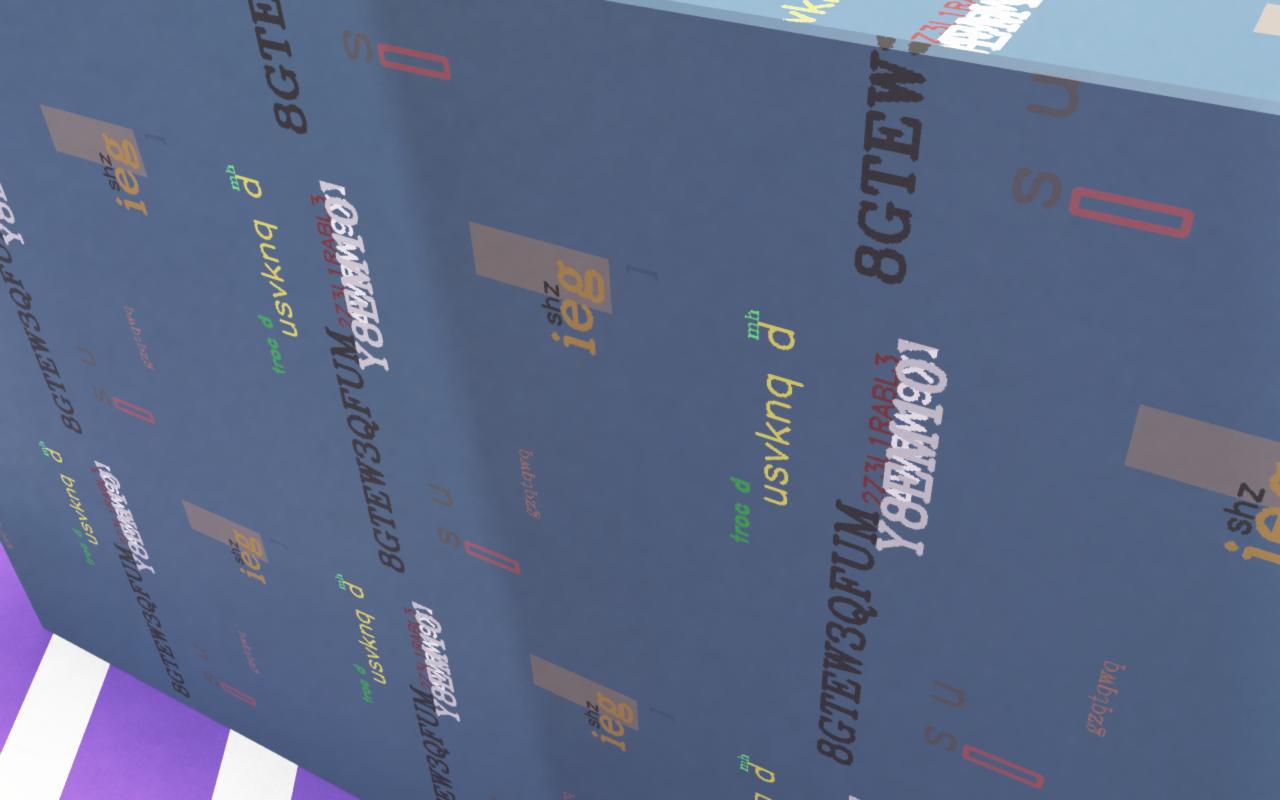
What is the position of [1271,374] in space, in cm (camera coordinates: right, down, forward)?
(5.9, -0.2, 11.6)

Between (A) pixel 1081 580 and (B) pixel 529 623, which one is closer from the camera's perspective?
(A) pixel 1081 580

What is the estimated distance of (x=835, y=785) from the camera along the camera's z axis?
187mm

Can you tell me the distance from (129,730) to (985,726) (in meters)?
0.225

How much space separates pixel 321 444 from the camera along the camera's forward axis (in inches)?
8.19

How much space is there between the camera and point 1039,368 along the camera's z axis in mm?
128

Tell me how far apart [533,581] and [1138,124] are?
121 mm

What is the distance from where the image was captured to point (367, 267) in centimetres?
17.6

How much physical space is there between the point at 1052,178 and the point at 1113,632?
0.187 feet

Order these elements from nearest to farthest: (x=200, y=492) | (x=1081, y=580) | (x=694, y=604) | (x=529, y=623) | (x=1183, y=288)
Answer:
1. (x=1183, y=288)
2. (x=1081, y=580)
3. (x=694, y=604)
4. (x=529, y=623)
5. (x=200, y=492)

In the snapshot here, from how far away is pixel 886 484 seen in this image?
5.83 inches

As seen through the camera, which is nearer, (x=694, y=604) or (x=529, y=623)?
(x=694, y=604)

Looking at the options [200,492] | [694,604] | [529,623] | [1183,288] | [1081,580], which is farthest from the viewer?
[200,492]

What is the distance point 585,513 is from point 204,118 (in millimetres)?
78

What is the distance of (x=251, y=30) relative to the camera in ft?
0.527

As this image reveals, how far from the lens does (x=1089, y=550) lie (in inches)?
5.43

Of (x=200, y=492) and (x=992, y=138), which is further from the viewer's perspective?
(x=200, y=492)

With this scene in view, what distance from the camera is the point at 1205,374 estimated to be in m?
0.119

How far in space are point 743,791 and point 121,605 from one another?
169mm

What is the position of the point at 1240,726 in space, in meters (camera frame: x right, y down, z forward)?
(0.068, 0.037, 0.141)

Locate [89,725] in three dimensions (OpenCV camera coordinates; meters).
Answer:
(-0.136, 0.080, 0.305)

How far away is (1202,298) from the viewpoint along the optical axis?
4.53 inches

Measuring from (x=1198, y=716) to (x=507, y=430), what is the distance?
0.319ft
